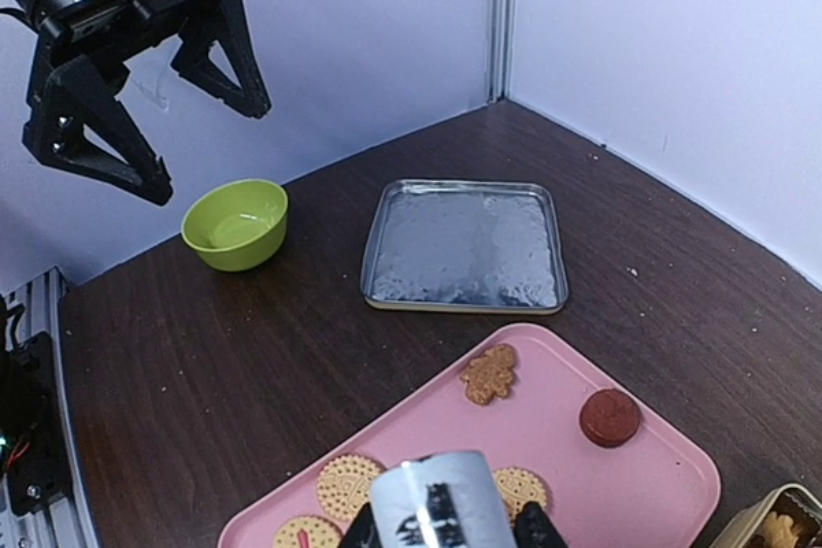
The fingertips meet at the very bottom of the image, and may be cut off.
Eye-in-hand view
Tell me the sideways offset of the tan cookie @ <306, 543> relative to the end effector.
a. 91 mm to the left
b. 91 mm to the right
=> a. 91 mm to the left
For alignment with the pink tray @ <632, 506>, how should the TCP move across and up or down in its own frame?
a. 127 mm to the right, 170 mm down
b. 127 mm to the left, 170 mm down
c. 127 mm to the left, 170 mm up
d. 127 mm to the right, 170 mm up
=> a. 127 mm to the right, 170 mm down
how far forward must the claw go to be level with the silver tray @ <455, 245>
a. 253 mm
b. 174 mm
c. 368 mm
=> c. 368 mm
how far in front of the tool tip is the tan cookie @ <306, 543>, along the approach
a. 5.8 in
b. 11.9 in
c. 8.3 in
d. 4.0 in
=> d. 4.0 in
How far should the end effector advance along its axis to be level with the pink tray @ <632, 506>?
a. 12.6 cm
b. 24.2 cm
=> a. 12.6 cm
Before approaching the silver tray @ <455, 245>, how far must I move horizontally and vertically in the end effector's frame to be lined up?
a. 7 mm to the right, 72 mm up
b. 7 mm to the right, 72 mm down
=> b. 7 mm to the right, 72 mm down
